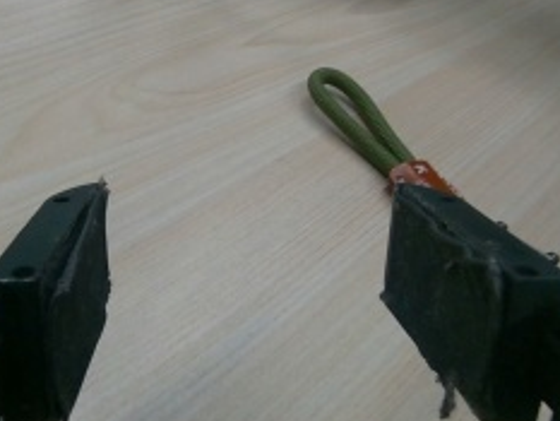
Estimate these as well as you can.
Q1. Point to a keychain.
A1. (371, 131)

Q2. Please tell me the depth of the spot at (130, 97) as seen from the camera.
A2. 21.9cm.

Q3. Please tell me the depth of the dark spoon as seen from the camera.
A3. Not in frame.

